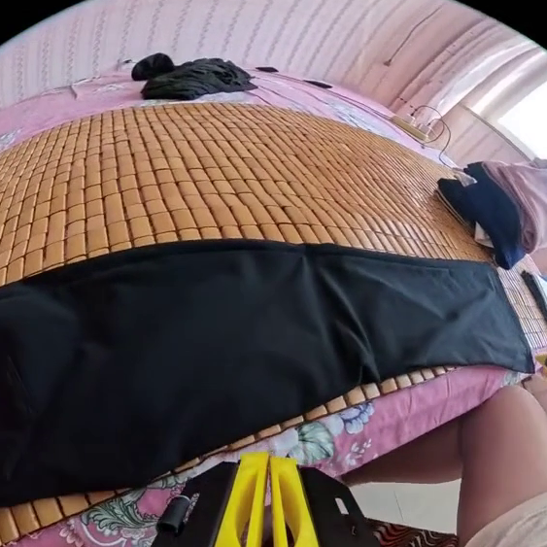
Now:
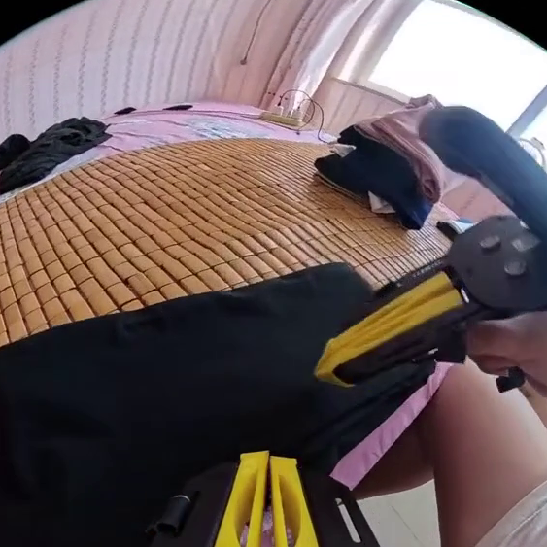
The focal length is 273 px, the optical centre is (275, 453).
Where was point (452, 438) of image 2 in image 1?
[490, 438]
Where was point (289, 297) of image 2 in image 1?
[405, 275]
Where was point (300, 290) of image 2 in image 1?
[414, 274]
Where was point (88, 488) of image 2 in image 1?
[232, 334]
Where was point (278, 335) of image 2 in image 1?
[394, 297]
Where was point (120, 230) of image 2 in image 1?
[275, 168]
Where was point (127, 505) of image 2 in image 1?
[262, 361]
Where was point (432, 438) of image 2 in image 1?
[471, 437]
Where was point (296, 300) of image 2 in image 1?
[410, 280]
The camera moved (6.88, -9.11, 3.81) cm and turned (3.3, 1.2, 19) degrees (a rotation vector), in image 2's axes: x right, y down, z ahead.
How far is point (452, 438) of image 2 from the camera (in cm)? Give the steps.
In image 1: (490, 438)
Lens distortion: too large to triangulate
Depth ~ 32.0 cm
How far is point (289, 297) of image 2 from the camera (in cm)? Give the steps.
In image 1: (405, 275)
Lens distortion: too large to triangulate
Depth ~ 27.4 cm
